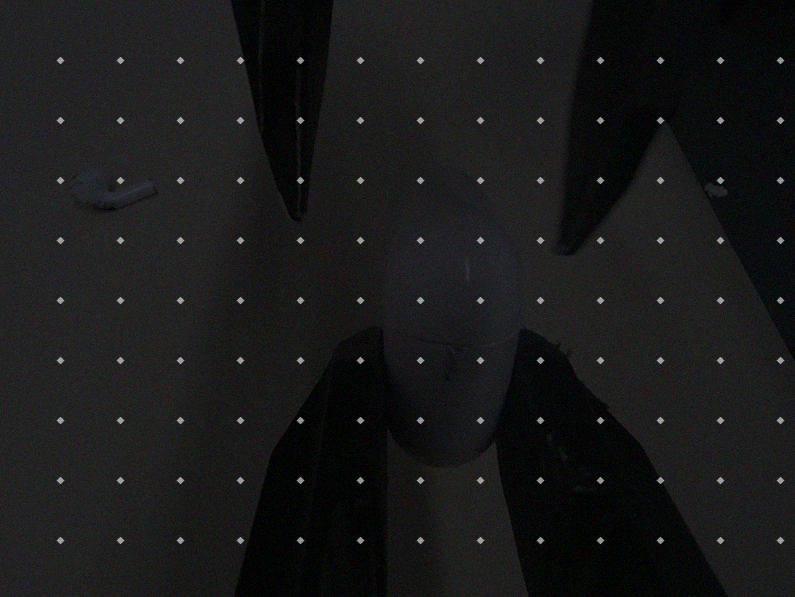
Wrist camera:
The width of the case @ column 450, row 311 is 19 mm.
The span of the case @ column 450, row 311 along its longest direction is 49 mm.
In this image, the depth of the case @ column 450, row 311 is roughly 64 mm.
